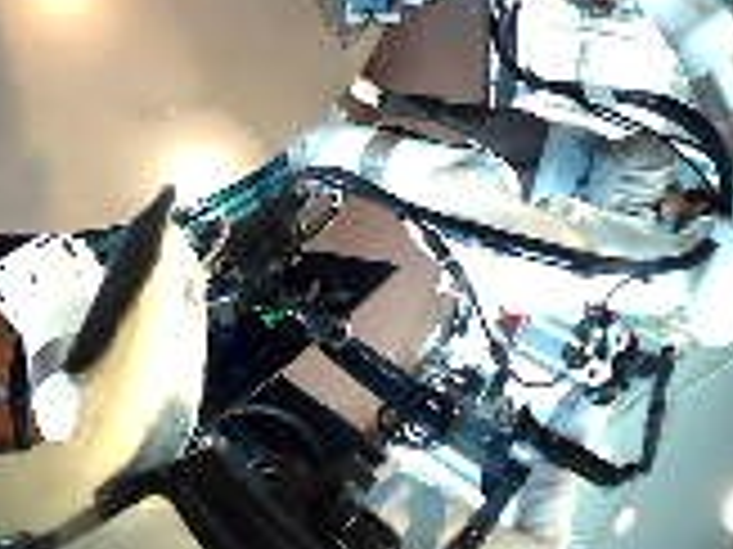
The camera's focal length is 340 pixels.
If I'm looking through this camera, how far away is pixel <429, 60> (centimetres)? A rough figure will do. Approx. 196 cm.
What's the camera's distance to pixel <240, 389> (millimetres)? Approx. 415 mm.
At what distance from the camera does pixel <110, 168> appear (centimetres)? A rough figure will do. Approx. 23 cm.
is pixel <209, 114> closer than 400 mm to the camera Yes.
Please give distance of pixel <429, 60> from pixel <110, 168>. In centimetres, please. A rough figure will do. Approx. 223 cm.
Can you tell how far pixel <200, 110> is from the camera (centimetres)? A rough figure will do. Approx. 27 cm.
